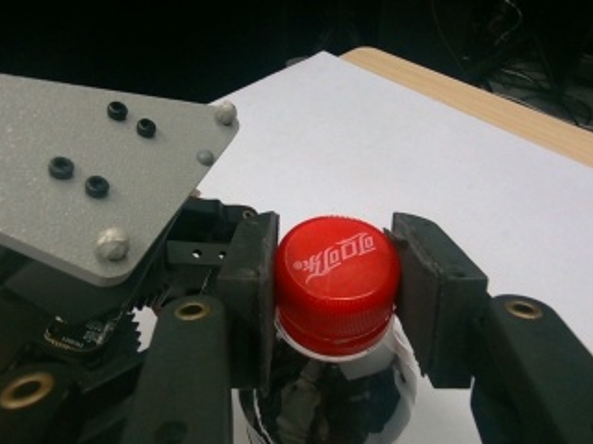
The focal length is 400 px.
Q: Depth to the point at (100, 356), please. In cm, please.
A: Approximately 9.2 cm.
Q: Find the distance between the red cap and the camera. In cm, please. If it isn't there, say 'N/A'.
A: Approximately 10.0 cm.
Q: depth from camera for the point at (10, 422)
In cm, please.
A: Approximately 5.9 cm.
